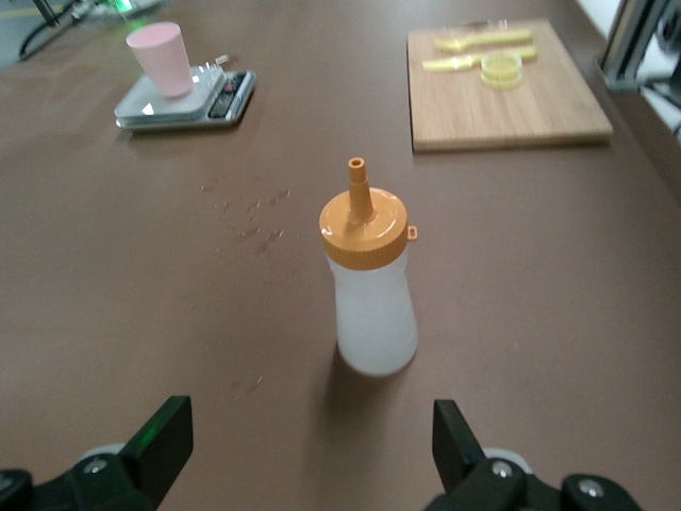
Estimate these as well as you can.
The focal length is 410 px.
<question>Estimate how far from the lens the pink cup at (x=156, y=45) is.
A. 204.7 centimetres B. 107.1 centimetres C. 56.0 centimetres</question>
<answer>C.</answer>
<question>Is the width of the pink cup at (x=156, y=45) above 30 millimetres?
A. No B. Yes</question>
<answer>B.</answer>
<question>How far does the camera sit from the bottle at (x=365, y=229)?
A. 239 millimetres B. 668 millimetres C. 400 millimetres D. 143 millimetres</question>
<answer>A.</answer>
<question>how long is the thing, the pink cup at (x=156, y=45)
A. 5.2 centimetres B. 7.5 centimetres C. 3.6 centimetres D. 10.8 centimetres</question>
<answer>D.</answer>
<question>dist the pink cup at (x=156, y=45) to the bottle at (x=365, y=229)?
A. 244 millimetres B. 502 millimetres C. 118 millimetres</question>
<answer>B.</answer>
